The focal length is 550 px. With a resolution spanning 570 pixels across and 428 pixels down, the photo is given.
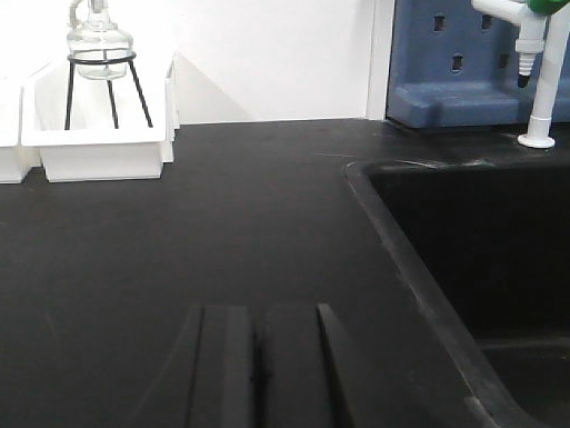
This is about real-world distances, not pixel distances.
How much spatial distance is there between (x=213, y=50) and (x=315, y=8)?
0.156m

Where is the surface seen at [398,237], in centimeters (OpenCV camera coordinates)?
(10.7, 2.2, 52.9)

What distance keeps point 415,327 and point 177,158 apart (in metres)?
0.394

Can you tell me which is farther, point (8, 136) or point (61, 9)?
point (61, 9)

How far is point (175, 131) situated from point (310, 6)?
0.861ft

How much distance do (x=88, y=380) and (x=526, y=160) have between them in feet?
1.879

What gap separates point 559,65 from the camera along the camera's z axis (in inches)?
27.78

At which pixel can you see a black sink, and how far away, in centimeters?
[505, 274], 75.0 centimeters

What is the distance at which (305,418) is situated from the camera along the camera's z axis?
8.4 centimetres

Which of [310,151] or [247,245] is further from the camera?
[310,151]

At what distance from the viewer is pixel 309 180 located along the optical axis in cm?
64.1

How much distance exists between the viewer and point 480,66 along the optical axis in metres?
0.812

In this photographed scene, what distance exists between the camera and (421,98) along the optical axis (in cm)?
77.9

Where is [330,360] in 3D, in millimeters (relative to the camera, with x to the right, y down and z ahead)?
(8, 25, 97)

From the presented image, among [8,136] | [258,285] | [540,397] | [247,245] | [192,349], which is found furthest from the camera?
[540,397]

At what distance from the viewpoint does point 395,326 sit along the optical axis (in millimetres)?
414

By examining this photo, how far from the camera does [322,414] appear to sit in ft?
0.278

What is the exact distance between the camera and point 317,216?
56.6 centimetres
